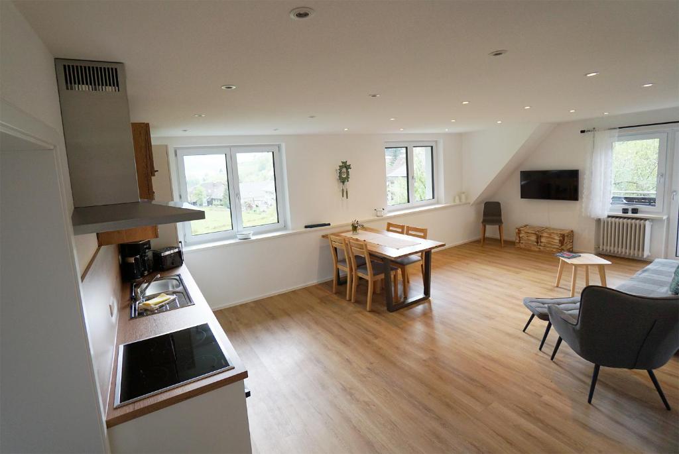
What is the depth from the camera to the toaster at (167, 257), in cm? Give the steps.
Edge pixels: (151, 259), (183, 259)
True size parallel to the image plane ≈ 32.6 cm
Size in the image = 183 − 151 = 32 px
Focal length ≈ 350 px
Distance = focal length × true size / size in the image = 350 × 32.6 / 32 = 356.6 cm
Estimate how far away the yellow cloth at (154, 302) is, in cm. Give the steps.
Edge pixels: (139, 309), (174, 294)
True size parallel to the image plane ≈ 28.9 cm
Size in the image = √((174 − 139)² + (309 − 294)²) = 38 px
Distance = focal length × true size / size in the image = 350 × 28.9 / 38 = 266.2 cm
